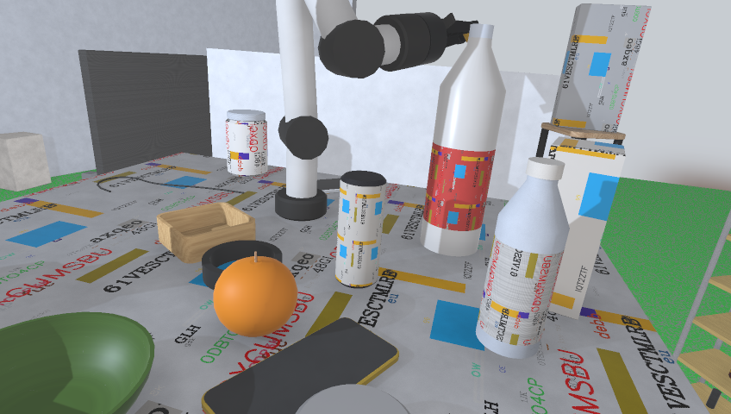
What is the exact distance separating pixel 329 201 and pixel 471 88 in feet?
1.181

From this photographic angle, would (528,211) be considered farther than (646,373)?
No

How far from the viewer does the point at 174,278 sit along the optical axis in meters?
0.484

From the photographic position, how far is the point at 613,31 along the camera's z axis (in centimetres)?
58.7

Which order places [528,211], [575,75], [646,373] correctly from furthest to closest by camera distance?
[575,75]
[646,373]
[528,211]

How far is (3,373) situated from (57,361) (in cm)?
3.2

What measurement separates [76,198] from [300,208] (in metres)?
0.389

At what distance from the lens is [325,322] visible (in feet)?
1.395

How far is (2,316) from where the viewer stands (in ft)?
1.303

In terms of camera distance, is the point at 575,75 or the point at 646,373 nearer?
the point at 646,373

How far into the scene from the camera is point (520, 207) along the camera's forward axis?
36.1 cm

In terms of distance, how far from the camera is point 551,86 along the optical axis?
91.1 centimetres

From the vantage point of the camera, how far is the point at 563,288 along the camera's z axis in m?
0.460

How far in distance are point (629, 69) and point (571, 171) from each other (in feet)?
0.956

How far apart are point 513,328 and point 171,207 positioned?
1.873 ft

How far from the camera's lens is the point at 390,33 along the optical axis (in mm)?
549

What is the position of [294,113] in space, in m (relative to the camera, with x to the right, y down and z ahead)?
(-0.110, -0.144, 0.633)

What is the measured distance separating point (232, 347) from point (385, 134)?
756 mm

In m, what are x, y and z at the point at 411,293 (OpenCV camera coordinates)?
(0.055, 0.103, 0.490)

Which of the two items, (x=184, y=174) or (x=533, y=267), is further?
(x=184, y=174)

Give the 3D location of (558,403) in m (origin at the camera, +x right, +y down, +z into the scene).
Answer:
(0.161, 0.164, 0.344)

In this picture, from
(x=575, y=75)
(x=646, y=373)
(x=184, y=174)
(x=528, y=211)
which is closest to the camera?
(x=528, y=211)

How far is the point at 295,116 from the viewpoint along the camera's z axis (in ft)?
2.080
